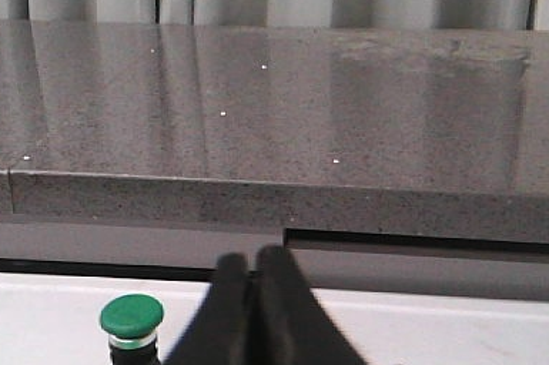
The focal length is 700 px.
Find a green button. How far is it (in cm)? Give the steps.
Location: (130, 317)
Edges: (100, 316), (163, 316)
Size in pixels = 163 − 100 = 63 px
Physical size ≈ 3.7 cm
Depth = focal length × physical size / size in pixels = 700 × 3.7 / 63 = 41.1 cm
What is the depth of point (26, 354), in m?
0.507
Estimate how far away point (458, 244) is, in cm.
56.7
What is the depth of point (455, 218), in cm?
54.0
